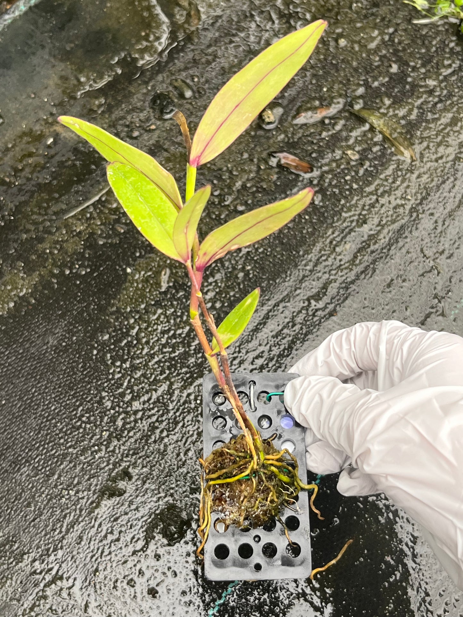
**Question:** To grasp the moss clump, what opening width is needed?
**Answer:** 5.8 cm

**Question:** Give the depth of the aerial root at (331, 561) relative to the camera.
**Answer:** 45.5 cm

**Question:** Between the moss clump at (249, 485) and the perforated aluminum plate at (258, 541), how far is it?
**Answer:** 4.4 cm

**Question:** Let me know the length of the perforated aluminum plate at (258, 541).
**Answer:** 13.6 cm

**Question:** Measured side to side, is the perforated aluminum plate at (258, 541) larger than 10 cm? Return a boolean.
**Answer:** False

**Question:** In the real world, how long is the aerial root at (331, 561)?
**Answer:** 4.1 cm

